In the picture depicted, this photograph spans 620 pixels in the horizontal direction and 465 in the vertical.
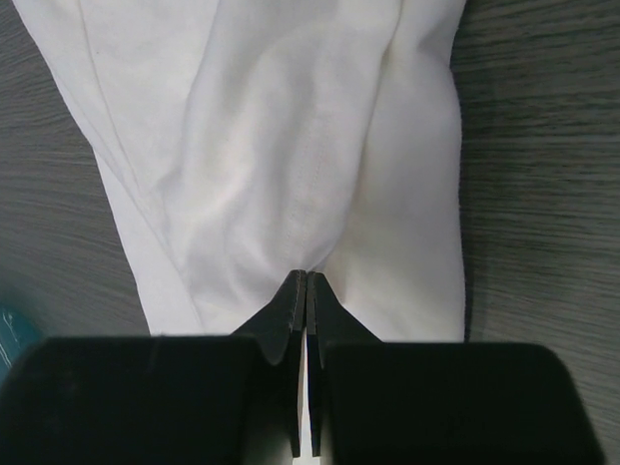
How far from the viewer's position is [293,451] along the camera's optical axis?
8.0 cm

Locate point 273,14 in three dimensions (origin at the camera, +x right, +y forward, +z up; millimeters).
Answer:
(-12, 130, 73)

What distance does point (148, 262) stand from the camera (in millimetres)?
260

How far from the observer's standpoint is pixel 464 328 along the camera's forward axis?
0.147 m

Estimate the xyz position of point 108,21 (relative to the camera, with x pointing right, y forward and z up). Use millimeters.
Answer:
(-95, 182, 99)

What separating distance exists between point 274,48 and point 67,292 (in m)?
0.360

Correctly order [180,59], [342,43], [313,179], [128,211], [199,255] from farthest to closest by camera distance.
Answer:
[128,211]
[199,255]
[180,59]
[313,179]
[342,43]

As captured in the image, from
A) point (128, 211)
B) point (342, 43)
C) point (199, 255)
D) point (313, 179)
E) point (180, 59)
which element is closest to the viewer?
point (342, 43)

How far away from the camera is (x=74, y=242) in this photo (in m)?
0.330

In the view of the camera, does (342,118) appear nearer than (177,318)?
Yes

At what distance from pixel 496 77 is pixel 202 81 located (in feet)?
0.345

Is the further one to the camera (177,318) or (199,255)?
(177,318)

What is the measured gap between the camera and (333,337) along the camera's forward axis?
8.1 cm

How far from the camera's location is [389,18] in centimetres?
11.5

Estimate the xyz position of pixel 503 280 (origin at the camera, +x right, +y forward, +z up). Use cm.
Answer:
(6.7, 13.4, -1.7)

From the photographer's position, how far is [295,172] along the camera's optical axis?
15.0cm

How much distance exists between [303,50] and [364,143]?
0.038 m

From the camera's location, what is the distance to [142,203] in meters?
0.216

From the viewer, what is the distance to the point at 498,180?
12.3cm

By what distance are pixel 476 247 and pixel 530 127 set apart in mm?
43

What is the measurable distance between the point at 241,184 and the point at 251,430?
130mm

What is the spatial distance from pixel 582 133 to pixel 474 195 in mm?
34
